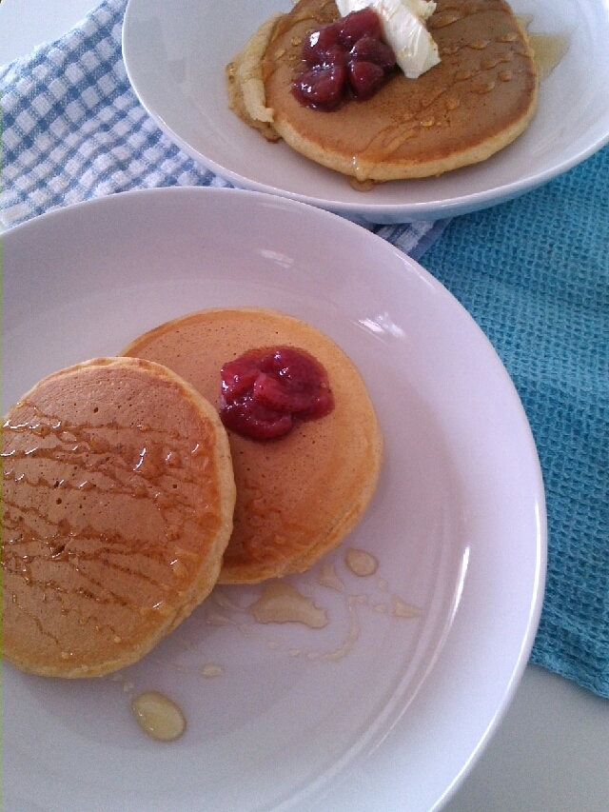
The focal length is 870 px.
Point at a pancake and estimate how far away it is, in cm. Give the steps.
Location: (286, 467)
Edge pixels: (225, 309), (326, 551)
Apparent size = sqrt((326 - 225)**2 + (551 - 309)**2) = 262 px
Real size ~ 10.0 cm
Distance = focal length * real size / apparent size = 870 * 10.0 / 262 = 33.2 cm
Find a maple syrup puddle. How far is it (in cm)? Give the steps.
Location: (286, 606)
Edge pixels: (254, 601), (326, 616)
Apparent size = sqrt((326 - 254)**2 + (616 - 601)**2) = 74 px
Real size ~ 2.7 cm
Distance = focal length * real size / apparent size = 870 * 2.7 / 74 = 31.7 cm
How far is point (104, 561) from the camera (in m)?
0.304
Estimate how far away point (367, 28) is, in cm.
42.4
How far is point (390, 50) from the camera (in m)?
0.427
